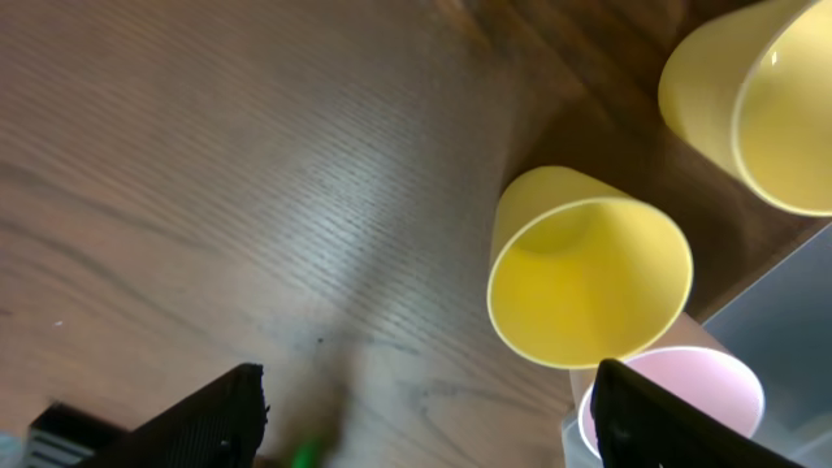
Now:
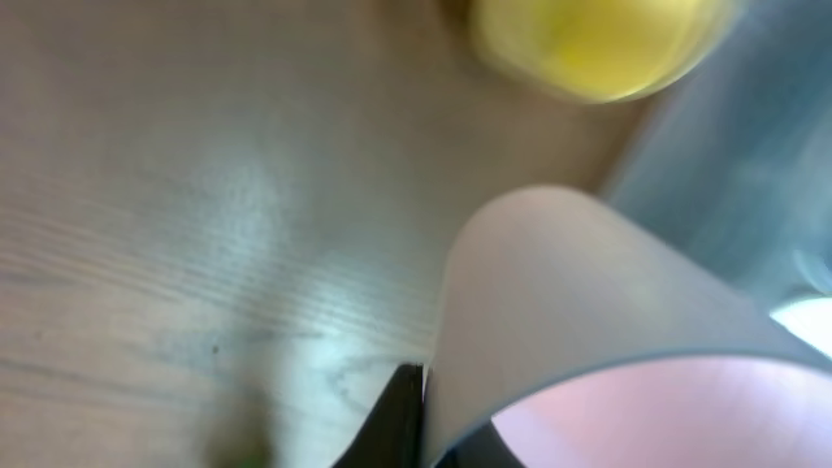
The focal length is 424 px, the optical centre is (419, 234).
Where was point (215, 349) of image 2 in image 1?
[320, 339]
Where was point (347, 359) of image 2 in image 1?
[435, 380]
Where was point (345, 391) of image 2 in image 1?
[424, 410]
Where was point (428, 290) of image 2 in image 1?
hidden
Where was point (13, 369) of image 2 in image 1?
[157, 313]
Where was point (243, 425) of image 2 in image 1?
[324, 413]
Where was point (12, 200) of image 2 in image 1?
[194, 176]
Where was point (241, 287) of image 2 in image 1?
[357, 291]
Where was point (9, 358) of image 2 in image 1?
[157, 303]
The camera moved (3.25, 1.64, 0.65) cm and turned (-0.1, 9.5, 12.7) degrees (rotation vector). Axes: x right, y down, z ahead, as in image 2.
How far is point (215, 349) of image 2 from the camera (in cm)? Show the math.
Same point in image 1: (320, 339)
Lens distortion: small
Corrected for the turn = (320, 339) rotated by (0.1, -9.5, -12.7) degrees = (270, 372)
Parallax in x = 270 − 215 = 55 px
Pixels from centre = 270 − 419 = -149 px
Depth = (focal length × move right − pixels from centre × move ahead) / parallax = (424 × 3.25 − (-149) × 0.65) / 55 = (1378 − (-96.85)) / 55 = 1474.85 / 55 = 26.8 cm
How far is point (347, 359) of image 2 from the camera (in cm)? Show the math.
Same point in image 1: (435, 380)
Lens distortion: small
Corrected for the turn = (435, 380) rotated by (0.1, -9.5, -12.7) degrees = (397, 380)
Parallax in x = 397 − 347 = 50 px
Pixels from centre = 397 − 419 = -22 px
Depth = (focal length × move right − pixels from centre × move ahead) / parallax = (424 × 3.25 − (-22) × 0.65) / 50 = (1378 − (-14.3)) / 50 = 1392.3 / 50 = 27.8 cm
